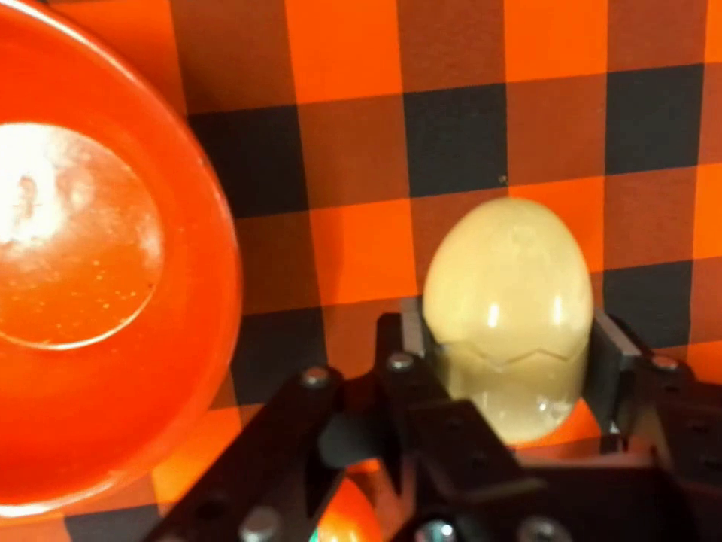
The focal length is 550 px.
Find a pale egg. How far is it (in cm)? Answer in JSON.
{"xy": [510, 278], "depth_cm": 14.5}
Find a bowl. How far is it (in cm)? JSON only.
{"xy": [211, 249], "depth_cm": 17.1}
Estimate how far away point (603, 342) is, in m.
0.142
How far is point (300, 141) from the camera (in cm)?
21.2
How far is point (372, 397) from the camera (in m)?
0.122
